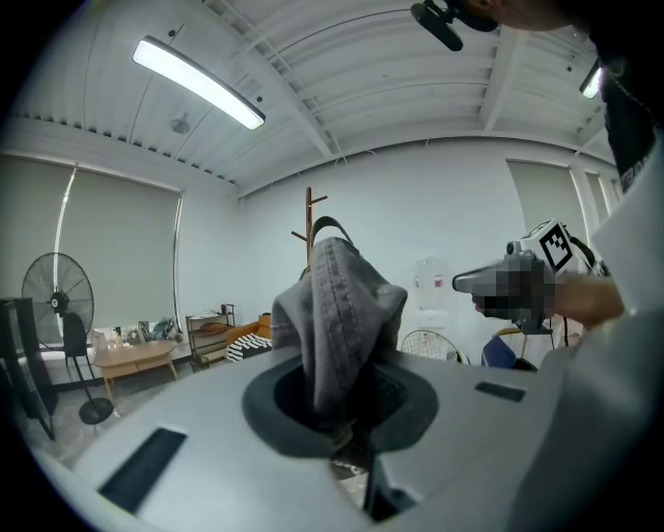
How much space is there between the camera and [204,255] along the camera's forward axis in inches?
81.84

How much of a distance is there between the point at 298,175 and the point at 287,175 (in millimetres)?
173

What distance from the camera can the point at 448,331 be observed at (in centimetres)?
115.9

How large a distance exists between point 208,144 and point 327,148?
1569mm

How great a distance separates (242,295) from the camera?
253.0cm

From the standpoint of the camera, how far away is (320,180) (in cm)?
205.1

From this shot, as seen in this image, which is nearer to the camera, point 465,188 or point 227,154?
point 465,188

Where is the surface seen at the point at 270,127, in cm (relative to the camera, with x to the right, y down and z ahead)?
(-73.0, -160.7, 138.0)

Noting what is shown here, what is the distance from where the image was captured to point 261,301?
7.684 ft

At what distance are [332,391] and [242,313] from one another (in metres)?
3.04

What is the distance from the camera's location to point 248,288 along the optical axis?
8.131ft

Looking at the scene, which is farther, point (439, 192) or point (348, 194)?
point (348, 194)

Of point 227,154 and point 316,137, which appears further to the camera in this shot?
point 227,154

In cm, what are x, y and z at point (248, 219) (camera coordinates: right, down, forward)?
(-155.0, -85.3, 259.0)

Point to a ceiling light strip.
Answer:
(197, 83)

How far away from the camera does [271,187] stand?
7.957 feet

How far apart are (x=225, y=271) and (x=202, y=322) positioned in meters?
0.93

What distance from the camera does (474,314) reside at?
1.21 m
